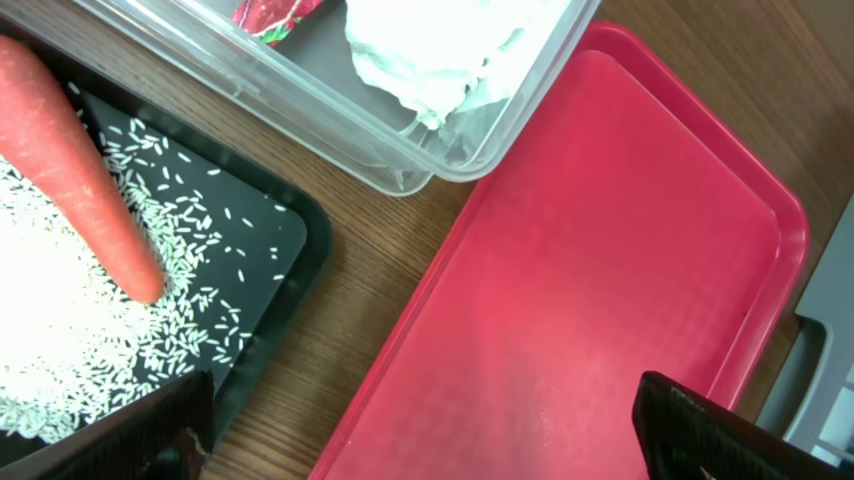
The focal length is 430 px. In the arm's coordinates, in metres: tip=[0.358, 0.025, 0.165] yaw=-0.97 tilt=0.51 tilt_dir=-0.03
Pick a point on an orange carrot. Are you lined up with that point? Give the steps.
Orange carrot: at (48, 148)
Going straight down, the gripper lands at: (333, 283)
Error right in the picture ≈ -0.126 m
Error up in the picture ≈ 0.068 m
Picture right, in the arm's axes = (cos(yaw), sin(yaw)) = (cos(-0.97), sin(-0.97)) = (0.565, -0.825)
Picture up, in the arm's axes = (-sin(yaw), cos(yaw)) = (0.825, 0.565)
Move = error right · picture right + error up · picture up = -0.126 · (0.565, -0.825) + 0.068 · (0.825, 0.565) = (-0.015, 0.142) m
Target = tip + move = (0.358, 0.025) + (-0.015, 0.142) = (0.343, 0.167) m
Distance to move = √((-0.015)² + 0.142²) = 0.143 m
Lined up (within 0.02 m)? 0.143 ≥ 0.02, so no
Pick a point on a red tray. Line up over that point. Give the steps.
Red tray: at (615, 268)
Going straight down, the gripper lands at: (333, 283)
Error right in the picture ≈ 0.210 m
Error up in the picture ≈ 0.003 m
Picture right, in the arm's axes = (cos(yaw), sin(yaw)) = (cos(-0.97), sin(-0.97)) = (0.565, -0.825)
Picture up, in the arm's axes = (-sin(yaw), cos(yaw)) = (0.825, 0.565)
Move = error right · picture right + error up · picture up = 0.210 · (0.565, -0.825) + 0.003 · (0.825, 0.565) = (0.121, -0.172) m
Target = tip + move = (0.358, 0.025) + (0.121, -0.172) = (0.479, -0.147) m
Distance to move = √(0.121² + (-0.172)²) = 0.210 m
Lined up to begin with (within 0.02 m)? 0.210 ≥ 0.02, so no
